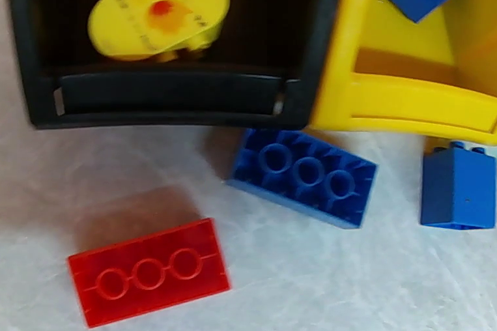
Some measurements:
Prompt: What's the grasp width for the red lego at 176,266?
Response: 1.2 in.

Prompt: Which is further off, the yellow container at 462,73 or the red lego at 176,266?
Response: The yellow container.

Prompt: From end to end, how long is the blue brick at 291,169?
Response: 2.5 in.

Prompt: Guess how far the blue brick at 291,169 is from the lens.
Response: 7.6 in.

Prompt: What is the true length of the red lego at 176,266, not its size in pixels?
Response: 2.5 in.

